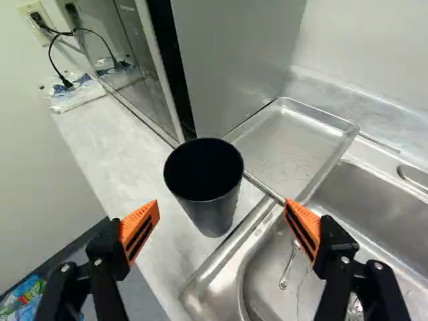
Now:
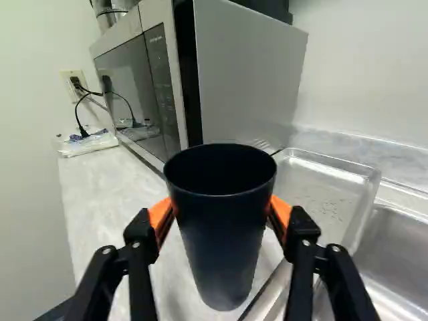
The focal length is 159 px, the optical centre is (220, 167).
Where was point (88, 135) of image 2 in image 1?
[71, 84]
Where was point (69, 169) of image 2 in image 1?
[68, 127]
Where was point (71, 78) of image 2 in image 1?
[32, 15]
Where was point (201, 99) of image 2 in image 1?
[187, 76]
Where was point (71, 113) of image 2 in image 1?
[45, 59]
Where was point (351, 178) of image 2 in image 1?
[332, 131]
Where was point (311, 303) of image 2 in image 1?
on the gripper
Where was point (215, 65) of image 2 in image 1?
[198, 33]
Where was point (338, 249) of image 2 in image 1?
on the gripper
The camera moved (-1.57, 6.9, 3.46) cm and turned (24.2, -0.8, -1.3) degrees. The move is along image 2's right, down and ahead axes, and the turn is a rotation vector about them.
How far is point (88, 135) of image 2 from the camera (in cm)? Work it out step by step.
Same point in image 1: (71, 84)
Lens distortion: too large to triangulate
Depth by eye: about 60.5 cm
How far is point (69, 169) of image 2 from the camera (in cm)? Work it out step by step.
Same point in image 1: (68, 127)
Lens distortion: too large to triangulate
Depth by eye: about 45.9 cm
